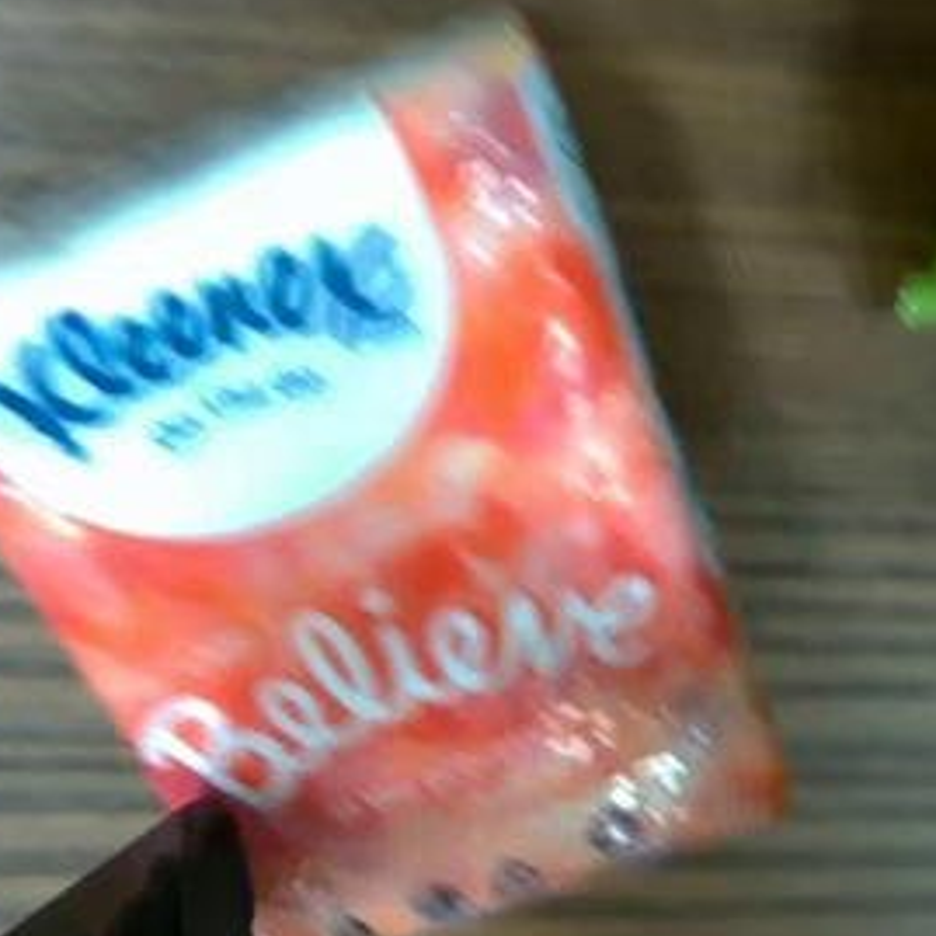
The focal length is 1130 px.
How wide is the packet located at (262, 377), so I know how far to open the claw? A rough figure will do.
0.05 metres.

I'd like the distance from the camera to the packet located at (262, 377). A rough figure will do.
0.08 metres.

